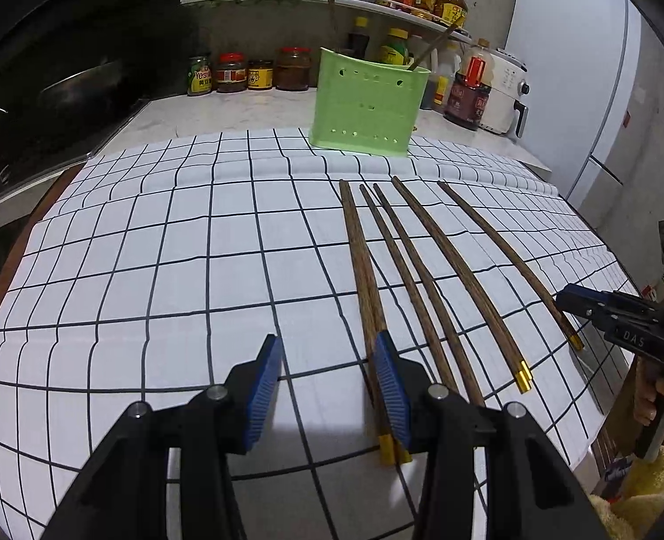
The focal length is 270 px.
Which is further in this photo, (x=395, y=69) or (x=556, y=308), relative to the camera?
(x=395, y=69)

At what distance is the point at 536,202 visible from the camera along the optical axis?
14.47 inches

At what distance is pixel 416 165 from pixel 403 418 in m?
0.32

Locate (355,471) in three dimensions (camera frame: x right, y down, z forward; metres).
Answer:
(0.012, 0.094, 0.102)

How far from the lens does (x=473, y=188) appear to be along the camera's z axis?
330 mm

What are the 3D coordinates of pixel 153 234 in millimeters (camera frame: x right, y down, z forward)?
(-142, -29, 183)

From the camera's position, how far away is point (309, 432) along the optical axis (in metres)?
0.11

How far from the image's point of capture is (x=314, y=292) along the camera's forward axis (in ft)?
0.56

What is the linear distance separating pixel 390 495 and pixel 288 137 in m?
0.40

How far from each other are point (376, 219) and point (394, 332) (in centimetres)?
11.1

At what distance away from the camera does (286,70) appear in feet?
1.86

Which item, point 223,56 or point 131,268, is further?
point 223,56

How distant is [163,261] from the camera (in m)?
0.17

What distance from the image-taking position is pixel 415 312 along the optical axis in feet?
0.56

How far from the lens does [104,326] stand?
123 millimetres

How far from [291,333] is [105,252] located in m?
0.17

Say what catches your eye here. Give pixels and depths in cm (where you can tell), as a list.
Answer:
- pan [75,92]
- green perforated utensil holder [367,106]: 29.5 cm
- white checked cloth [150,265]: 16.3 cm
